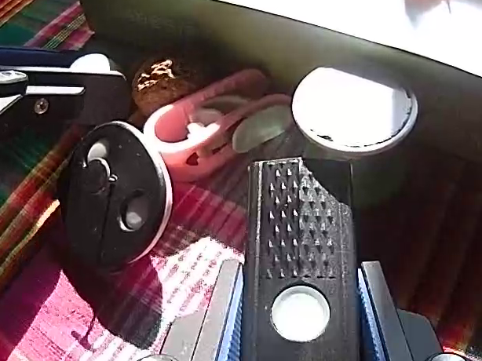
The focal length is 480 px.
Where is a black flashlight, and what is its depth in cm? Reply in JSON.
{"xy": [299, 295], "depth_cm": 10.5}
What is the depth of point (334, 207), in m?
0.12
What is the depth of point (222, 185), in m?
0.15
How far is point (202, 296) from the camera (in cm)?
13.0
